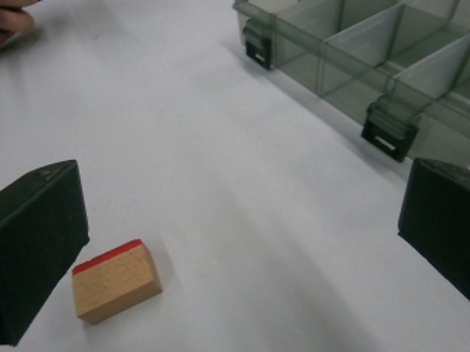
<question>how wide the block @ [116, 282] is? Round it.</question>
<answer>~4 cm</answer>
